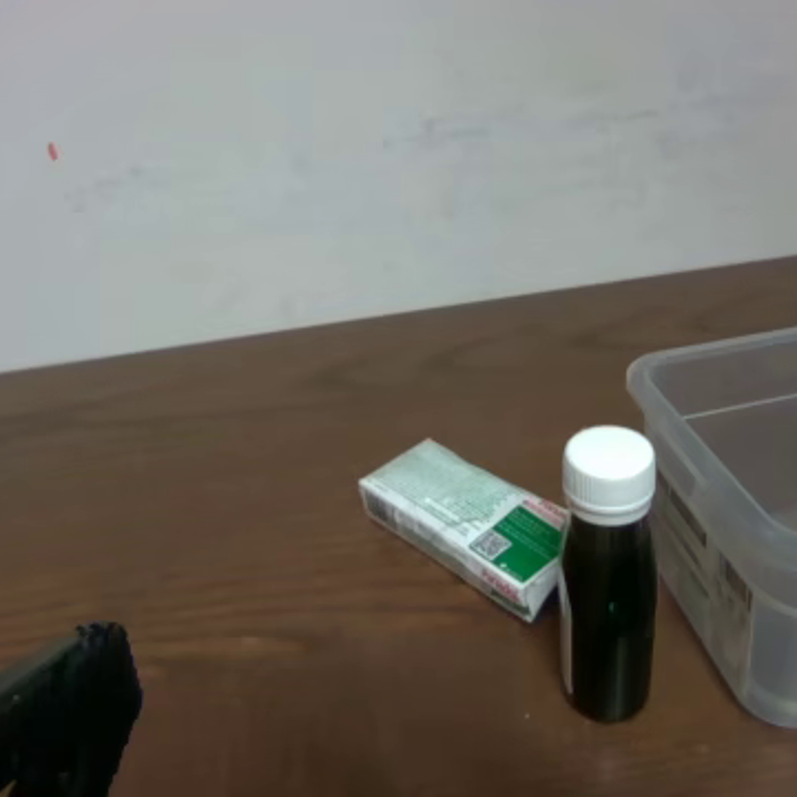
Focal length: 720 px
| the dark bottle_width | 32 mm |
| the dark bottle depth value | 227 mm |
